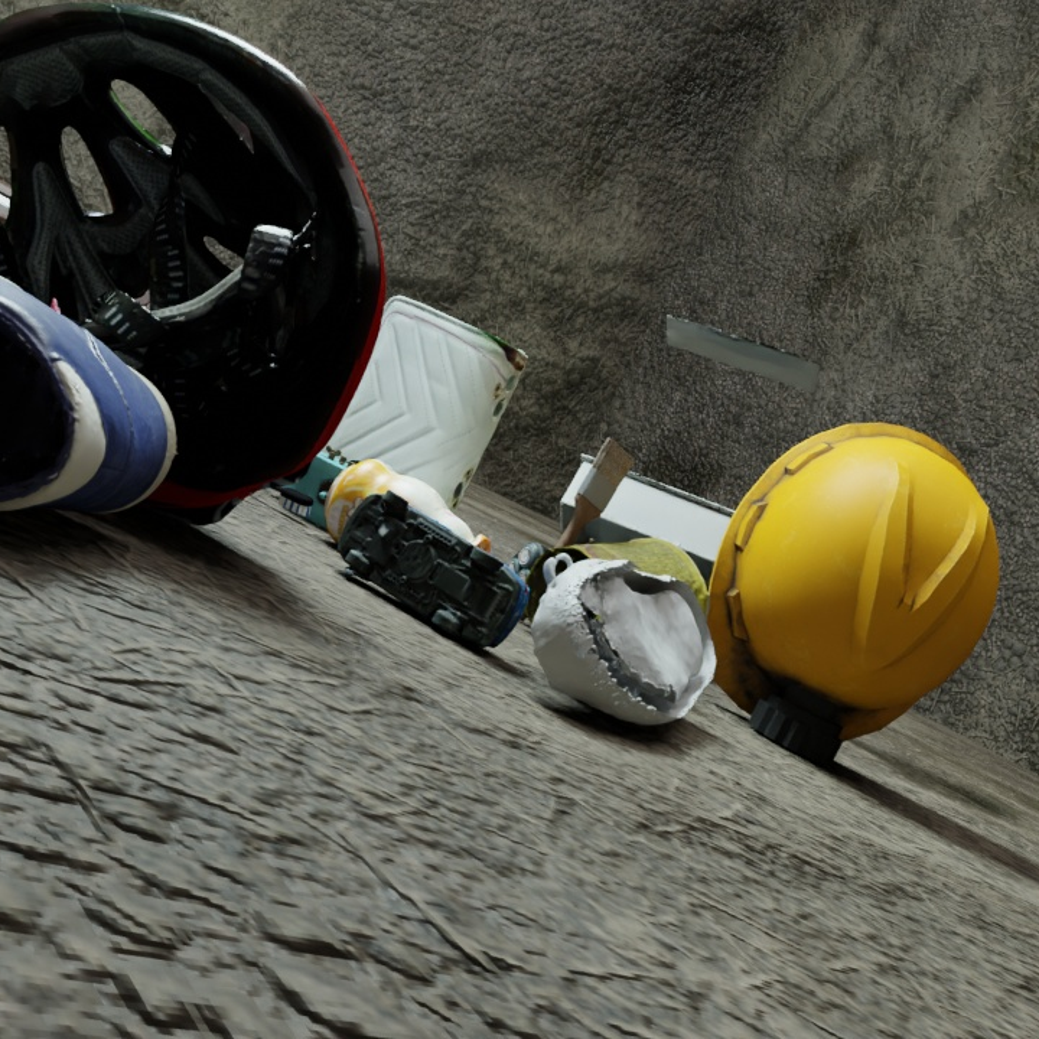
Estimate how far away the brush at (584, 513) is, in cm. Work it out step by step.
Edge pixels: (624, 448), (527, 583)
Real size across the line of sight ≈ 11.9 cm
Size in the image = √((624 − 527)² + (583 − 448)²) = 166 px
Focal length ≈ 1320 px
Distance from the camera = focal length × real size ÷ size in the image = 1320 × 11.9 ÷ 166 = 94.6 cm
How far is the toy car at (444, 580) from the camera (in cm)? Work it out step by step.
Edge pixels: (347, 520), (516, 625)
Real size across the line of sight ≈ 11.2 cm
Size in the image = √((516 − 347)² + (625 − 520)²) = 199 px
Distance from the camera = focal length × real size ÷ size in the image = 1320 × 11.2 ÷ 199 = 74.3 cm
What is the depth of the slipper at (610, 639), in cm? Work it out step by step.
Edge pixels: (531, 639), (710, 639)
Real size across the line of sight ≈ 10.3 cm
Size in the image = 710 − 531 = 179 px
Distance from the camera = focal length × real size ÷ size in the image = 1320 × 10.3 ÷ 179 = 76.0 cm
